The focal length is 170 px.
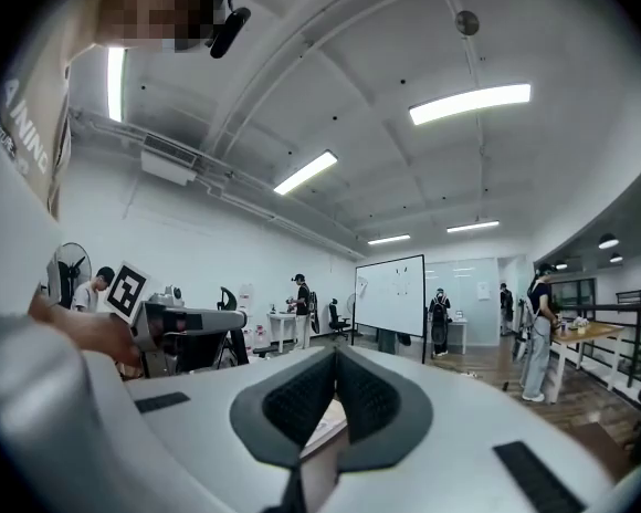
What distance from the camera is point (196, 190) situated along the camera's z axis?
2855 mm

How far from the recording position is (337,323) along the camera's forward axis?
4616 mm

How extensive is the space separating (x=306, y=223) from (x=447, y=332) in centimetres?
436.5

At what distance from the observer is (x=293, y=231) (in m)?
4.216

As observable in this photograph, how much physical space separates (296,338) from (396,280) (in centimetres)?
279.3

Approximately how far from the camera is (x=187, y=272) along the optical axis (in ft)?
8.538

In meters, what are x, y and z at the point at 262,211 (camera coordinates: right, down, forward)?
(-1.168, -0.899, 3.254)

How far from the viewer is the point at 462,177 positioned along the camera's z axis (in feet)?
8.675

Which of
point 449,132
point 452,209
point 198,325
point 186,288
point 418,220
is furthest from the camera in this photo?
point 418,220

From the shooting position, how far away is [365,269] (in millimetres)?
2452

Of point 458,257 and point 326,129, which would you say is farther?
point 458,257

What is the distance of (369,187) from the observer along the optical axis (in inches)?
137.33

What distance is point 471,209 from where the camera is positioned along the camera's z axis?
3.356m

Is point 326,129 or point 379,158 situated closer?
point 326,129

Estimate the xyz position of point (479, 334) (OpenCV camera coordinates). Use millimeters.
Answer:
(3947, 1940, 2866)

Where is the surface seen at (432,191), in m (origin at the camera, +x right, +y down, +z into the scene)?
(2.638, -1.586, 3.352)

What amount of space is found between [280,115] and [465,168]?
11.438ft

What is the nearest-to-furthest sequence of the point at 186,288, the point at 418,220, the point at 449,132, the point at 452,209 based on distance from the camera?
the point at 449,132
the point at 186,288
the point at 452,209
the point at 418,220

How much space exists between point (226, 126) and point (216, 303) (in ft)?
9.700

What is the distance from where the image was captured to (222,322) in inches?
7.73

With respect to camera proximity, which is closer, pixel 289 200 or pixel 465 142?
pixel 465 142

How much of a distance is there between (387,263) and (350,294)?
3.948 metres

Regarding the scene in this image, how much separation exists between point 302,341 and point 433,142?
4.659m
